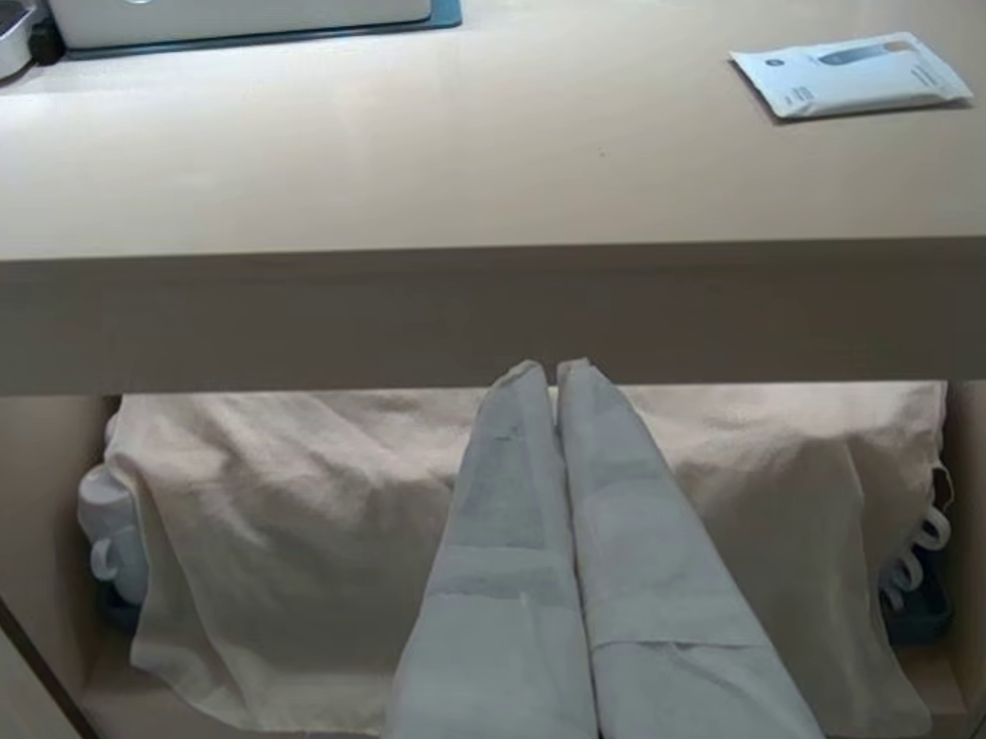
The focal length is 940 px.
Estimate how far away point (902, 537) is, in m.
0.791
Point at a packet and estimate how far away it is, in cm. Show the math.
Location: (879, 73)
Edge pixels: (755, 85), (948, 66)
Apparent span = √((948 − 755)² + (85 − 66)²) = 194 px
Real span ≈ 12.0 cm
Depth = focal length × real span / apparent span = 940 × 12.0 / 194 = 58.1 cm
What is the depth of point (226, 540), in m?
0.821
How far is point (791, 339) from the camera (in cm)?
51.0
